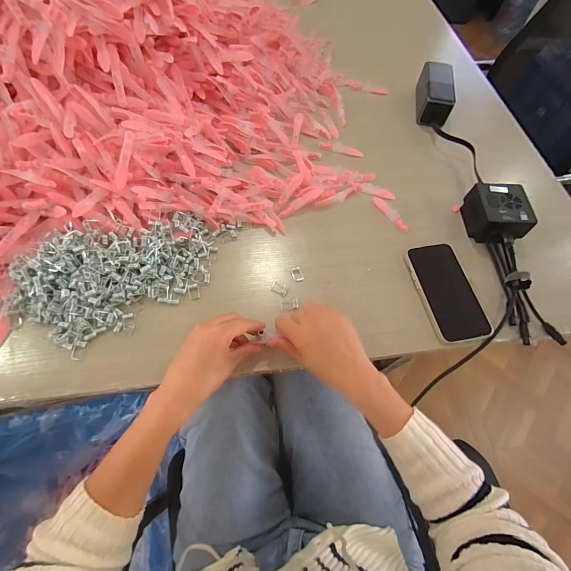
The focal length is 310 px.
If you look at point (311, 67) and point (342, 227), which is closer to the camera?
point (342, 227)

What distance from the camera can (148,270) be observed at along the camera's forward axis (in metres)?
0.41

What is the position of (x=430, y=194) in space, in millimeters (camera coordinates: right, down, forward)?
(244, -151, 522)

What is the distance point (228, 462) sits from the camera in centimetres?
40.5

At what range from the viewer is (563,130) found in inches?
50.22

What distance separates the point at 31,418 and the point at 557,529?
154.4 centimetres

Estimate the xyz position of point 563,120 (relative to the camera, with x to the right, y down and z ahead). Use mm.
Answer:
(1140, -674, 1278)

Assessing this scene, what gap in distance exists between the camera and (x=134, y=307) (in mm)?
406

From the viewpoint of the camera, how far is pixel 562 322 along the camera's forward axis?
0.42 meters

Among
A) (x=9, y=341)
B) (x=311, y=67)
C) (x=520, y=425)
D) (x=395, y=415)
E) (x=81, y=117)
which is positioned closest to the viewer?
(x=395, y=415)

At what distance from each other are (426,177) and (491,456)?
1075mm

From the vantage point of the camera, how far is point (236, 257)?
1.464 ft

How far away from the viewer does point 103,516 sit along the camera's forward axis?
275 mm

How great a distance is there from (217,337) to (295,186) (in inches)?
11.28

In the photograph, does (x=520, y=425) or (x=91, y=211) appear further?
(x=520, y=425)

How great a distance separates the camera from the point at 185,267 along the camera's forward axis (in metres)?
0.43

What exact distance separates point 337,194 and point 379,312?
0.20 metres

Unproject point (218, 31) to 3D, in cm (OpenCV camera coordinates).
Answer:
(-10.7, -40.6, 50.5)

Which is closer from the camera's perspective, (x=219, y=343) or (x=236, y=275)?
(x=219, y=343)

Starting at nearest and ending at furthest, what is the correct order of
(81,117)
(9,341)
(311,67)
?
(9,341) < (81,117) < (311,67)

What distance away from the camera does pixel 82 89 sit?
0.43 m

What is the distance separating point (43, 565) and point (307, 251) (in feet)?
1.38

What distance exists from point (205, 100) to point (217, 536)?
65.8cm
